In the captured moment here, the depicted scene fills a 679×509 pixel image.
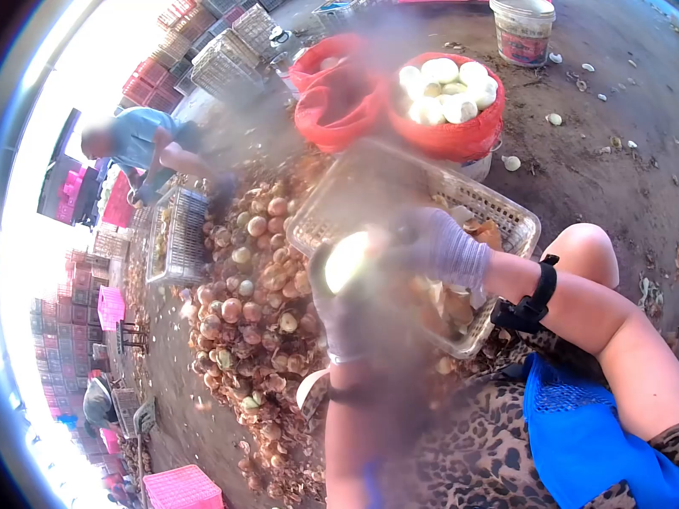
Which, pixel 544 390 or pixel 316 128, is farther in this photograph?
pixel 316 128

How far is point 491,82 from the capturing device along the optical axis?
1.418 feet

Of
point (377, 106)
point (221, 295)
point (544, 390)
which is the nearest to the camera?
point (544, 390)

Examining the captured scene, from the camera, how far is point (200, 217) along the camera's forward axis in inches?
52.54

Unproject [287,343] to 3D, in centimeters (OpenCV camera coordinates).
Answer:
(-21.1, 34.1, 97.0)

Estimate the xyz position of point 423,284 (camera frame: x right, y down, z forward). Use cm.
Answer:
(20.0, 7.2, 60.2)

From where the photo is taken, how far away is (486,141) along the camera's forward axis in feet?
1.765

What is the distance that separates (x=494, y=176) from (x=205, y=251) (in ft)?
4.556

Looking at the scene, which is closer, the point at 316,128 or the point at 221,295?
the point at 316,128

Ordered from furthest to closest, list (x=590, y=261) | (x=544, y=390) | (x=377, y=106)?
(x=377, y=106)
(x=590, y=261)
(x=544, y=390)

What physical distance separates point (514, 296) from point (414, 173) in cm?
53.6

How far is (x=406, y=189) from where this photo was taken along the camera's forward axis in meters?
0.739

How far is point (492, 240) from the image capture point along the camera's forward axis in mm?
590

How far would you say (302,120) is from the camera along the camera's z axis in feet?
2.243

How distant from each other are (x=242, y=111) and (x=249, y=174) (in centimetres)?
76.7

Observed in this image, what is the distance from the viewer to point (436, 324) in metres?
0.612

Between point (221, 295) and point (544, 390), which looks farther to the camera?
point (221, 295)

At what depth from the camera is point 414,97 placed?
1.758 ft

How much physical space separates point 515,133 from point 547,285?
85.7cm

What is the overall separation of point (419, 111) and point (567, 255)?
0.446m

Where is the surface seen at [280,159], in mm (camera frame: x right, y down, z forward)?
(-306, -467, 1214)

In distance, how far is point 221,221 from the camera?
1.299 metres

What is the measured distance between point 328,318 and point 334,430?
6.66 inches
